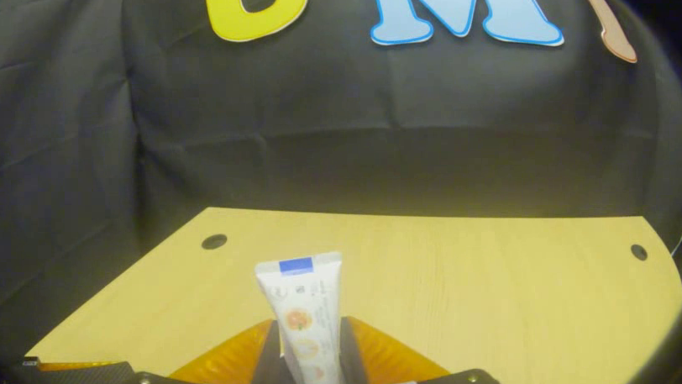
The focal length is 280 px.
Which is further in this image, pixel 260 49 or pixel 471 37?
pixel 260 49

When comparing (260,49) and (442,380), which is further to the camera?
(260,49)

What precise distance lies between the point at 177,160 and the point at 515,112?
812 mm

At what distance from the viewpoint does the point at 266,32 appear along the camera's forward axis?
47.5cm

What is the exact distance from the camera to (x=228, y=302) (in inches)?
12.61

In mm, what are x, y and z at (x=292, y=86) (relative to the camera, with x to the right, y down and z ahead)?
(-93, -247, 509)

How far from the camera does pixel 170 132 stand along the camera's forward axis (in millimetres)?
629

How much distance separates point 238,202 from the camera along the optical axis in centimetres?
65.6

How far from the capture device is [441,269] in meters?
0.359

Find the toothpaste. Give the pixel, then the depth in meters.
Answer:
[306,332], 0.112 meters

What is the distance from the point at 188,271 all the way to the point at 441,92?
55.9 cm

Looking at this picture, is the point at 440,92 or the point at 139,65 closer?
the point at 440,92

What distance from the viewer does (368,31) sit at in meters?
0.424

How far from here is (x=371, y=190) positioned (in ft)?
1.786

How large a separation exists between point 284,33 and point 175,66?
33.0 centimetres

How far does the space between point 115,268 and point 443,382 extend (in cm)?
88.9

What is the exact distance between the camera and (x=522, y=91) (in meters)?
0.354

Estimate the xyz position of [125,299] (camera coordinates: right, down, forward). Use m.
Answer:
(-0.347, 0.198, 0.304)
